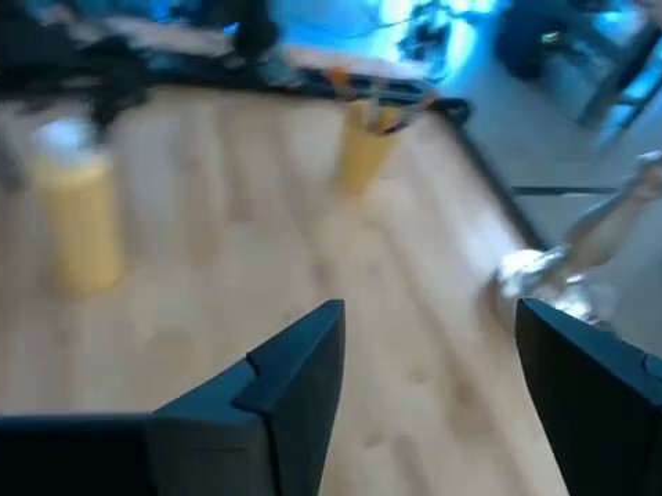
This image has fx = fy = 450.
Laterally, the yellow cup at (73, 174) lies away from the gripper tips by 24.9 cm left.
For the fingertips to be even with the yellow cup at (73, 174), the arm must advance 22.9 cm.
